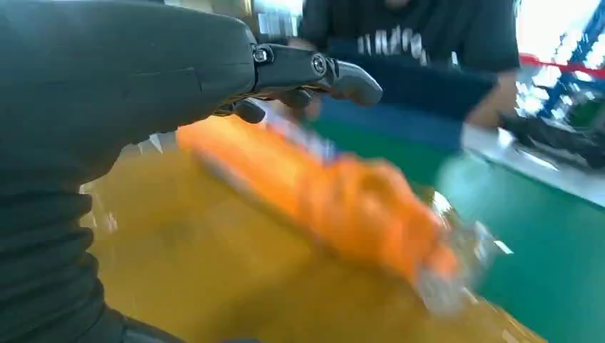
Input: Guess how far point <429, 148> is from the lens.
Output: 47.1 centimeters.
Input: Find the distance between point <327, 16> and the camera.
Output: 63.8 centimeters.
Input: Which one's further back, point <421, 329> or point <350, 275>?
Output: Point <350, 275>.
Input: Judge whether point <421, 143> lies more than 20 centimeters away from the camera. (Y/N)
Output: Y.
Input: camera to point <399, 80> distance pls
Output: 43.0 centimeters.
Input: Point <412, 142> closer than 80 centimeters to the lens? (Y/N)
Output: Y.
